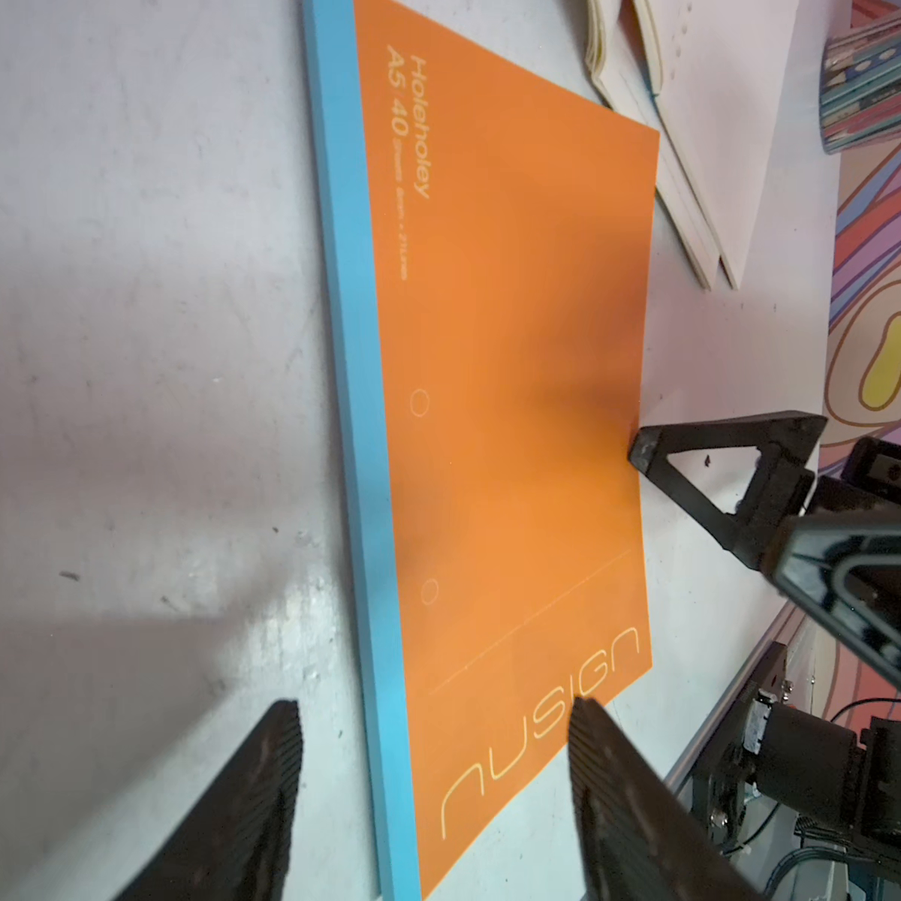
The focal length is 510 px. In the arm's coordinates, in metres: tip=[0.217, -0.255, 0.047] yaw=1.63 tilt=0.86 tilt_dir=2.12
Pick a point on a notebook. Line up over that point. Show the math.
Notebook: pixel (485, 182)
Where the gripper would land: (326, 659)
Error right in the image ≈ 0.054 m
Error up in the image ≈ 0.113 m
Image right, in the arm's axes = (cos(yaw), sin(yaw)) = (cos(1.63), sin(1.63)) = (-0.059, 0.998)
Image up, in the arm's axes = (-sin(yaw), cos(yaw)) = (-0.998, -0.059)
Move = error right × image right + error up × image up = 0.054 × (-0.059, 0.998) + 0.113 × (-0.998, -0.059) = (-0.116, 0.047) m
Goal = tip + move = (0.217, -0.255) + (-0.116, 0.047) = (0.101, -0.208) m
Length of the move = √((-0.116)² + 0.047²) = 0.125 m
Lined up already (within 0.02 m)? 0.125 ≥ 0.02, so no
